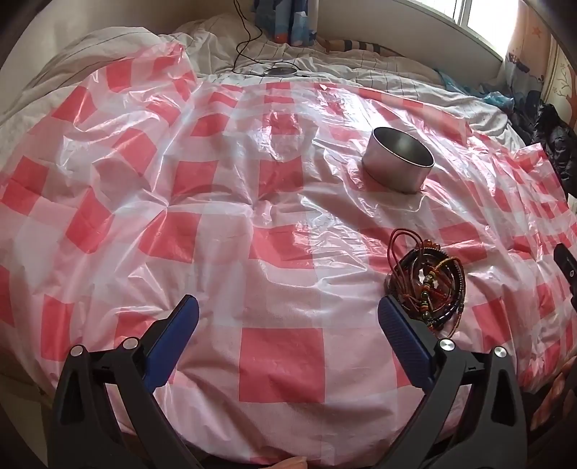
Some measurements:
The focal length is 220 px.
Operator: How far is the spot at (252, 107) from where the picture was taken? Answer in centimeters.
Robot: 35
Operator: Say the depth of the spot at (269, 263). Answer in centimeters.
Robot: 18
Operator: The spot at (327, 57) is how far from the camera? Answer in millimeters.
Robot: 662
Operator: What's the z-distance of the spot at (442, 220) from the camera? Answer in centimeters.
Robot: 24
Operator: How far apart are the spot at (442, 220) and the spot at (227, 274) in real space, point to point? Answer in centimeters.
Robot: 26
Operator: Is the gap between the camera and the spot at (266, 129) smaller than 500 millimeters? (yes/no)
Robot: yes
